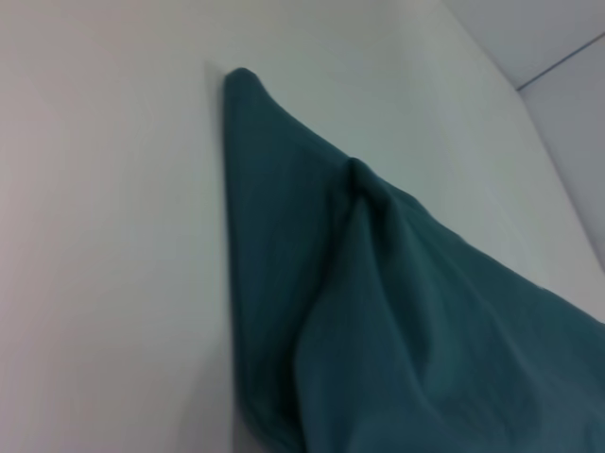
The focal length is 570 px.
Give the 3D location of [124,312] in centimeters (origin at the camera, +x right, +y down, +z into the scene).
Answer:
(-5.9, 2.8, 19.8)

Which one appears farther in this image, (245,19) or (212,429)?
(245,19)

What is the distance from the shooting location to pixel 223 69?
0.33 metres

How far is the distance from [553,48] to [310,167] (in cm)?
101.9

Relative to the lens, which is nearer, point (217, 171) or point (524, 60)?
point (217, 171)

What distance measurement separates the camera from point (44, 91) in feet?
0.72

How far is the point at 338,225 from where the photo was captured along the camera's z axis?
335 millimetres

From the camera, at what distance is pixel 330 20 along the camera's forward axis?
1.722 ft

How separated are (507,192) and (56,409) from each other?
65.2cm

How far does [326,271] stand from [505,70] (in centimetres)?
104.6

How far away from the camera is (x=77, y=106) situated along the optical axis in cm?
23.0

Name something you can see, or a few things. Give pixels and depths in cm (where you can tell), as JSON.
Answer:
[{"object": "shirt", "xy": [378, 312]}, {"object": "worktop", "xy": [104, 236], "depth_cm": 20.8}]

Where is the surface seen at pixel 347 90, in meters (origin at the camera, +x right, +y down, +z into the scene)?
(0.041, -0.115, 0.469)

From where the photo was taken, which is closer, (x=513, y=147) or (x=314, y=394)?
(x=314, y=394)

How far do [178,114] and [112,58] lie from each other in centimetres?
3.7

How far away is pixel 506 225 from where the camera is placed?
2.096 feet

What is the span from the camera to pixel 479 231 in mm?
552

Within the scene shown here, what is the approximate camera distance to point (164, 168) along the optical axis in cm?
25.1
